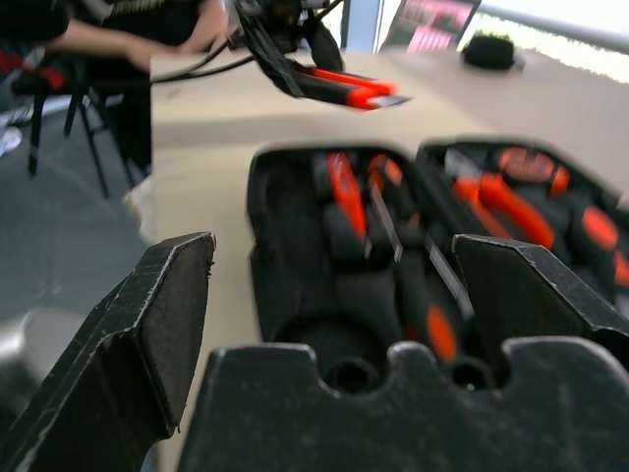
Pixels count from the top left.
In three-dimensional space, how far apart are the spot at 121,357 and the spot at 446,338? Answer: About 6.7 inches.
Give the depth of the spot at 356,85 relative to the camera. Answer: 12.0 inches.
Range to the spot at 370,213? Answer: Estimated at 11.3 inches.
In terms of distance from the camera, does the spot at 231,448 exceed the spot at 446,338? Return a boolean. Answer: false
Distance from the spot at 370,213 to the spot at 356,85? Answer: About 4.1 inches apart.
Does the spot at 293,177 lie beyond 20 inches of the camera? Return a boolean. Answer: false
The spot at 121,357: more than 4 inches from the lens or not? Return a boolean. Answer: false
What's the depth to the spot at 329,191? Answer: Its depth is about 12.1 inches.
